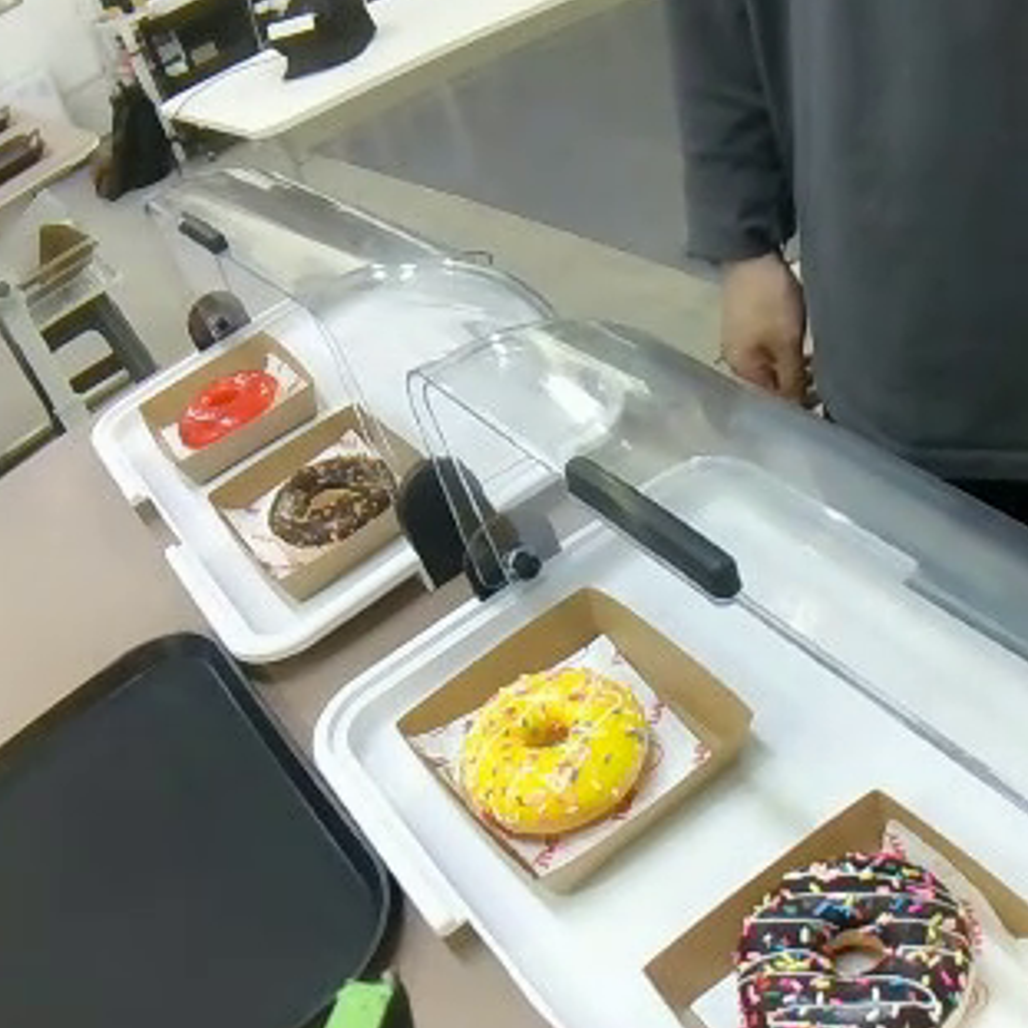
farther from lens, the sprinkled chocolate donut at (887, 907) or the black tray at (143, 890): black tray
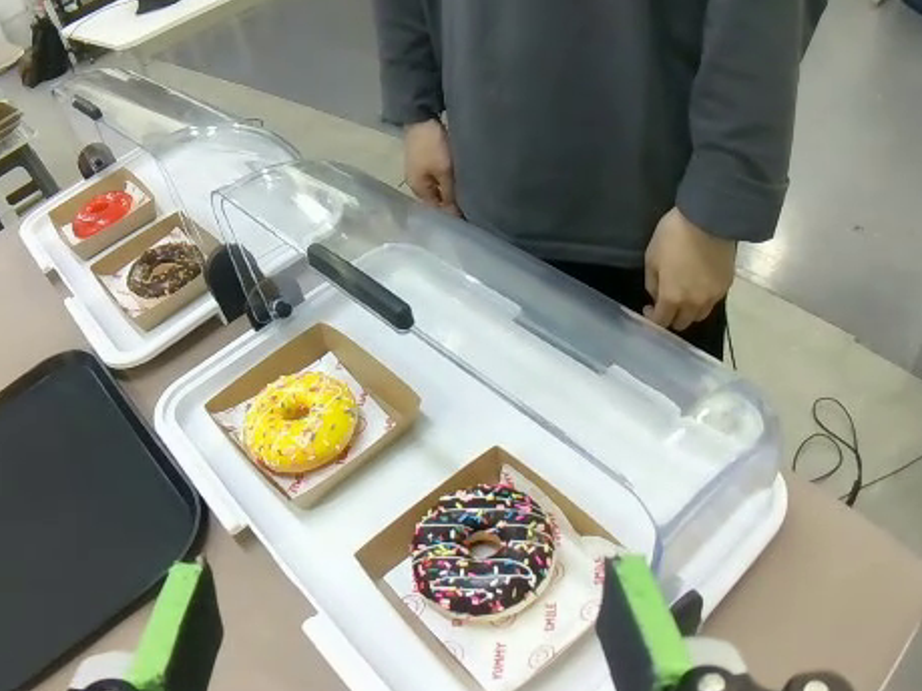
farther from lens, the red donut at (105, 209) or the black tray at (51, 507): red donut
